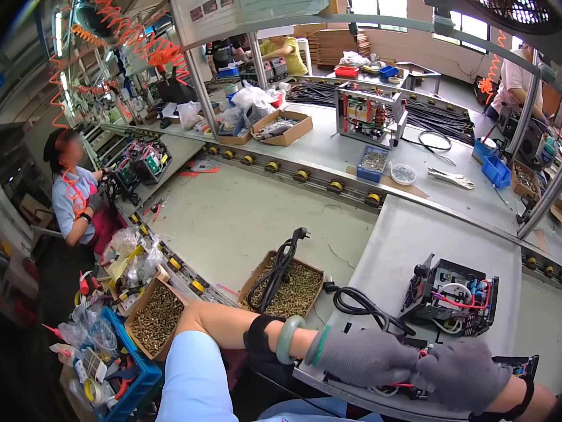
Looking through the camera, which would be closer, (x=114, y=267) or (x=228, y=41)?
(x=114, y=267)

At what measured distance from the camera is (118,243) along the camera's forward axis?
70.7 cm

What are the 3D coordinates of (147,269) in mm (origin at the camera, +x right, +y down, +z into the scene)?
(-425, 185, 569)

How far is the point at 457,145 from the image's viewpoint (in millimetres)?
737

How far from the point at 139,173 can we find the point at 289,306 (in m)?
1.01

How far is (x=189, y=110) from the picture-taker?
1.28m

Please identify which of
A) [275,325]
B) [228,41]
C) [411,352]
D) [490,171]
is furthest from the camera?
[228,41]

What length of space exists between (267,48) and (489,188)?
212.8cm

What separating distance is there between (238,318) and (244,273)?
1.431 ft

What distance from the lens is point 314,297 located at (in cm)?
55.4

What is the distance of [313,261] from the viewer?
2.121 ft

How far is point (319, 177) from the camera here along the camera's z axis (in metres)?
0.82

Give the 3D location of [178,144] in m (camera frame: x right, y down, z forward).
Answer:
(-0.681, -0.431, 1.251)

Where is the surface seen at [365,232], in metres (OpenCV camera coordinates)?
(0.281, 0.074, 0.675)

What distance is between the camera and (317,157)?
34.11 inches

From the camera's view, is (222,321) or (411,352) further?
(222,321)

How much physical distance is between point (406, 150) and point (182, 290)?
99.1 cm

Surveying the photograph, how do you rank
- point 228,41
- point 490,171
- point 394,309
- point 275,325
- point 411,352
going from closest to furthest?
point 411,352 → point 275,325 → point 394,309 → point 490,171 → point 228,41

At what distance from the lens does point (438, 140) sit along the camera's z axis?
778 mm

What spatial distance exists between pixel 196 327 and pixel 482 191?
97.5 centimetres

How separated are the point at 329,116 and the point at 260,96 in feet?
1.25

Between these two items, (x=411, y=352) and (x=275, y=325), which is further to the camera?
(x=275, y=325)

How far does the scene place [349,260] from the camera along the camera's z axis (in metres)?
0.63
